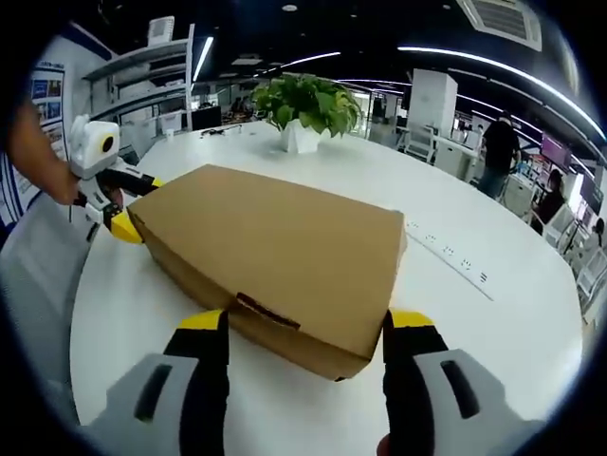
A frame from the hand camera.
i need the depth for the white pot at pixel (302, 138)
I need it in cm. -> 64.6 centimeters.
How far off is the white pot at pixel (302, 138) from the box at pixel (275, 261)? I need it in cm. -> 61.1 centimeters.
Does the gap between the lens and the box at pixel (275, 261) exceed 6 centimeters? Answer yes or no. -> Yes.
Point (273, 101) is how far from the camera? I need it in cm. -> 55.8 centimeters.
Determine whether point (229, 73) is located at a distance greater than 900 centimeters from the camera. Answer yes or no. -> No.
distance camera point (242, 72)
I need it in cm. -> 537.9 centimeters.
